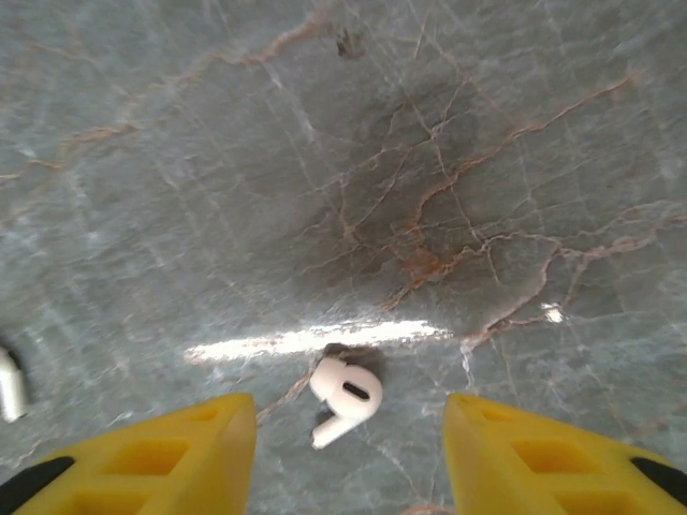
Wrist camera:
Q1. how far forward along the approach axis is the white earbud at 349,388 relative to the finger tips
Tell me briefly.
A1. 2.3 centimeters or so.

